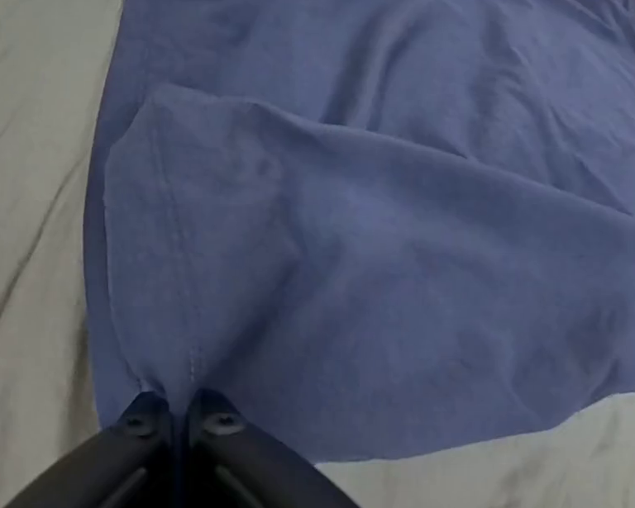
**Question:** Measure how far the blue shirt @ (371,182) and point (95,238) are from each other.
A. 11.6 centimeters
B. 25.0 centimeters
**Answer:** A. 11.6 centimeters

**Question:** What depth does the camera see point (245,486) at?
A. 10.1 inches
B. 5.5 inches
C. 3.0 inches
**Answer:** C. 3.0 inches

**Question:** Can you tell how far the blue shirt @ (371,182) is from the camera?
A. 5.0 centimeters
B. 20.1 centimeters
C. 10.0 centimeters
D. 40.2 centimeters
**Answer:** B. 20.1 centimeters

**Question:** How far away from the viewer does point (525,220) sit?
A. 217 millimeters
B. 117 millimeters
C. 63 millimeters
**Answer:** A. 217 millimeters

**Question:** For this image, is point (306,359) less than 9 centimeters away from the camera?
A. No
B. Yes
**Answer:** A. No

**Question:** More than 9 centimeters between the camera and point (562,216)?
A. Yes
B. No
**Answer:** A. Yes

